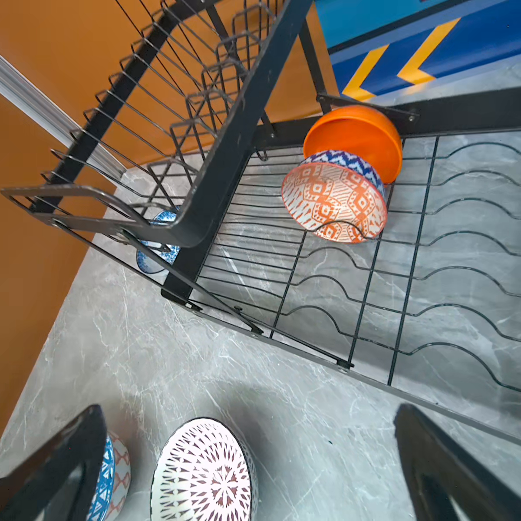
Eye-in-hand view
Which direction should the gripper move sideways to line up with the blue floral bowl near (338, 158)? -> Right.
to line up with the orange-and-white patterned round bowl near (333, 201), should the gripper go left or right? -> Right.
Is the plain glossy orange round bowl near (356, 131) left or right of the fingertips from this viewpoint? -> Right.
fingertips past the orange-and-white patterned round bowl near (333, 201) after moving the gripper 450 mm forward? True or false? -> True.
